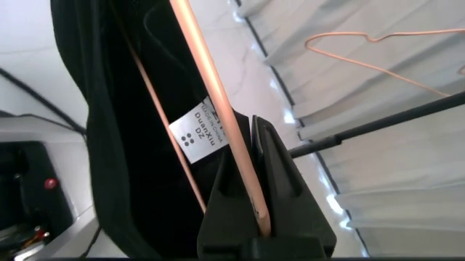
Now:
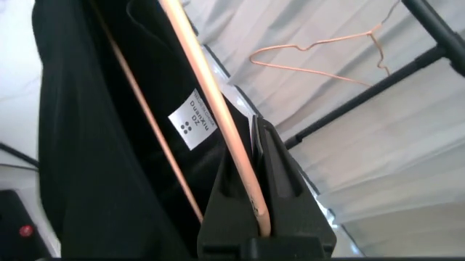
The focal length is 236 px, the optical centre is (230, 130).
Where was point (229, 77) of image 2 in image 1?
[266, 57]
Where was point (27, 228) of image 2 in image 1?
[51, 180]
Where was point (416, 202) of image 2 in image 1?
[448, 224]
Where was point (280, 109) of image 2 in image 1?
[315, 99]
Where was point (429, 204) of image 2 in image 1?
[464, 230]
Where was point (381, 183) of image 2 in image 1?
[411, 196]
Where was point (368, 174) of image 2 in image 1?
[399, 184]
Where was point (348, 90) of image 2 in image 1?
[398, 91]
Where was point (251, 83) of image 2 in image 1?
[289, 65]
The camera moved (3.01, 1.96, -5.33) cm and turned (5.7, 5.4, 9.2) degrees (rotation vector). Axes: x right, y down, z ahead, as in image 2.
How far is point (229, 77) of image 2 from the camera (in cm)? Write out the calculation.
Match in image 1: (266, 57)
Lens distortion: small
Corrected for the turn = (266, 57) rotated by (-5.7, -5.4, -9.2) degrees = (233, 80)
Disparity in x = 233 − 229 = 4 px, too small to triangulate
Depth ≈ 168.7 cm
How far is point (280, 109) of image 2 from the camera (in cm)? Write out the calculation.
Match in image 1: (315, 99)
Lens distortion: small
Corrected for the turn = (315, 99) rotated by (-5.7, -5.4, -9.2) degrees = (286, 112)
Disparity in x = 286 − 280 = 6 px, too small to triangulate
Depth ≈ 157.2 cm
